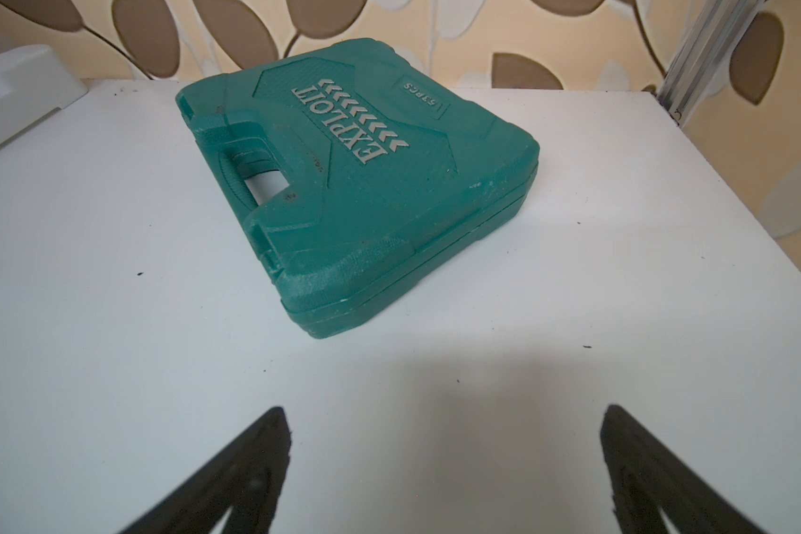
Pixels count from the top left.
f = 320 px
will need to grip the green tool case, how wide is it
Give it in cm. No need to be exact. Say it as you would aloud.
=> Eighteen centimetres.
Give me the range from the camera to the green tool case. Give it in cm. No need to be exact. Say it as you would aloud.
=> Nineteen centimetres.
